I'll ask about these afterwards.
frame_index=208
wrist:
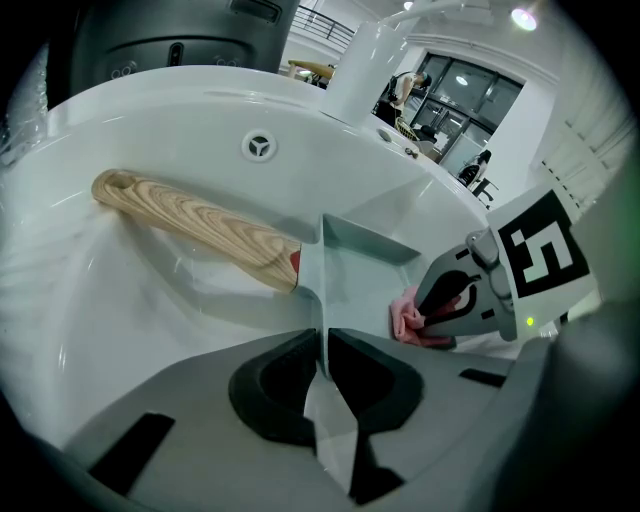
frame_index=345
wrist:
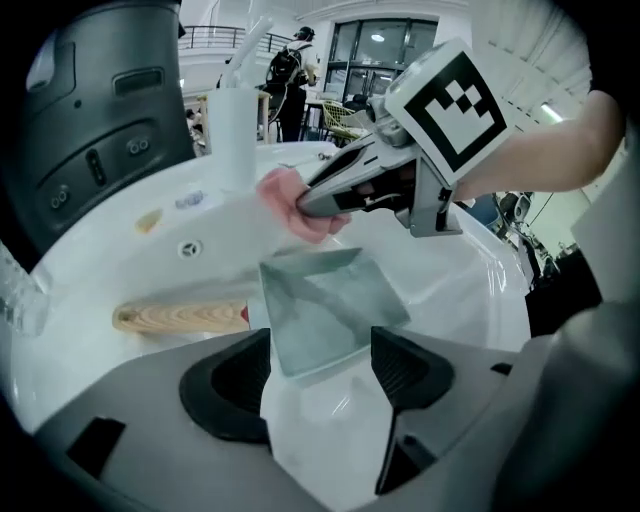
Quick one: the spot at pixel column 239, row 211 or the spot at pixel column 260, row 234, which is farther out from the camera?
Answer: The spot at pixel column 260, row 234
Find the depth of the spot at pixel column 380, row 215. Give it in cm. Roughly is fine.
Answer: 27 centimetres
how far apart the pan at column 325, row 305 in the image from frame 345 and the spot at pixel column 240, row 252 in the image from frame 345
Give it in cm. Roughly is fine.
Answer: 15 centimetres
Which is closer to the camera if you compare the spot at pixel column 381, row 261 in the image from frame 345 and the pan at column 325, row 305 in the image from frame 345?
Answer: The pan at column 325, row 305 in the image from frame 345
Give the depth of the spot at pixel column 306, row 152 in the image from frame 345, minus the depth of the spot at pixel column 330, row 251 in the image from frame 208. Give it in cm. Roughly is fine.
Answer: 9 centimetres
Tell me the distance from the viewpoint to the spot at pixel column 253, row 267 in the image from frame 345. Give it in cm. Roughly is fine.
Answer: 23 centimetres
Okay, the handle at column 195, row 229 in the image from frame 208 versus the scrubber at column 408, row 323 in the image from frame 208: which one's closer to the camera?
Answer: The handle
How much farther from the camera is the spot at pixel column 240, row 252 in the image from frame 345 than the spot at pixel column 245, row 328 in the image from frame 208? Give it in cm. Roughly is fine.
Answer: 8 centimetres
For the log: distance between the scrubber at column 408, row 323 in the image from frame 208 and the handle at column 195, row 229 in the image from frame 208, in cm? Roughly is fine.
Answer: 21 centimetres
